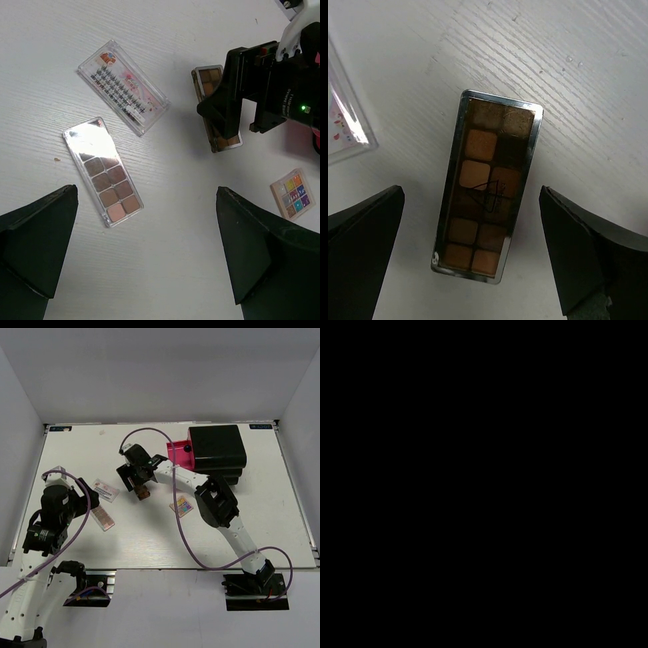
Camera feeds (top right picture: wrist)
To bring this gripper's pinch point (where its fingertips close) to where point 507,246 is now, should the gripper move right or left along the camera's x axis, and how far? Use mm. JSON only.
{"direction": "right", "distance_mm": 24}

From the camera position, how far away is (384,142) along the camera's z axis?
0.576ft

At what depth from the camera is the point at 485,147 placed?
0.171 meters

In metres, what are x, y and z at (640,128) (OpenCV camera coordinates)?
(0.099, -0.021, 0.171)

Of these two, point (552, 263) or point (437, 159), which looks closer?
point (552, 263)

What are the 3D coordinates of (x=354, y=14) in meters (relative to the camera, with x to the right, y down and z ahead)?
(-0.082, -0.090, 0.159)

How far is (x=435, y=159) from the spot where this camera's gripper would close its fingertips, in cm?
4.3

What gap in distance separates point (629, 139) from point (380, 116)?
0.165 m

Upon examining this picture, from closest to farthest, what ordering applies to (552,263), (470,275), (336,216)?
(336,216)
(552,263)
(470,275)

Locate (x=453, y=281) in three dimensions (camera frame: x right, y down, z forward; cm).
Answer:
(-2.6, 9.3, 19.8)

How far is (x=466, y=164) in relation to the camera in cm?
17.4

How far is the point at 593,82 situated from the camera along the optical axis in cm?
16.5

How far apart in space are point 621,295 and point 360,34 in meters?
0.187

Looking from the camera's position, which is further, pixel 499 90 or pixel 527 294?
pixel 527 294

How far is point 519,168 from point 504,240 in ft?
0.175

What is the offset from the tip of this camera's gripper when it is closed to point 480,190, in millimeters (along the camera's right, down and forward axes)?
(4, 2, 28)

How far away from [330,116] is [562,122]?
0.507ft

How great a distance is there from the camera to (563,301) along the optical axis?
0.356 feet

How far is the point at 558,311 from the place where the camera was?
0.660 ft

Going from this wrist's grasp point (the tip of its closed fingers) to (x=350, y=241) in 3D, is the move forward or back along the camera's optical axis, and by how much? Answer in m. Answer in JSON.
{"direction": "back", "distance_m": 0.061}

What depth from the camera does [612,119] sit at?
0.170 m

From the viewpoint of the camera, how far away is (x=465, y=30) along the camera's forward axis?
160 mm

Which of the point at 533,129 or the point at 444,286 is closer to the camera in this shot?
the point at 533,129

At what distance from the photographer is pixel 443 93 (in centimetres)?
16.8

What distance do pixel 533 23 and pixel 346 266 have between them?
0.519ft

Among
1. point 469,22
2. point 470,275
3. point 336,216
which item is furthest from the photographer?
point 470,275

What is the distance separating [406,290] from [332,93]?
0.155 meters
